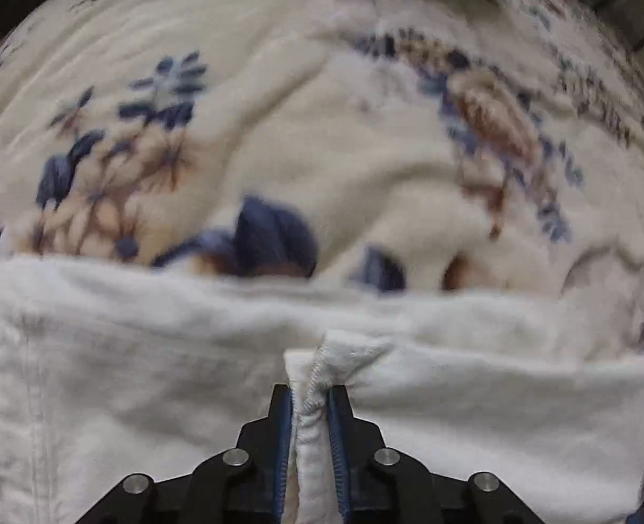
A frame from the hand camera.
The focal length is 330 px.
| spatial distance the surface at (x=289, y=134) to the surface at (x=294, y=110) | 22 millimetres |
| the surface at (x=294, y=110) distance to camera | 189 millimetres |
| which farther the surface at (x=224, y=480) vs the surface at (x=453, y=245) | the surface at (x=453, y=245) |
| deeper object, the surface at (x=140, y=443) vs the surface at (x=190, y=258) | the surface at (x=190, y=258) |
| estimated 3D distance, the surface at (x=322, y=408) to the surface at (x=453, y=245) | 120 millimetres |
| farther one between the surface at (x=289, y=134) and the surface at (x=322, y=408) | the surface at (x=289, y=134) |
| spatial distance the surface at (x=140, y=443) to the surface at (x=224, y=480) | 83 millimetres |
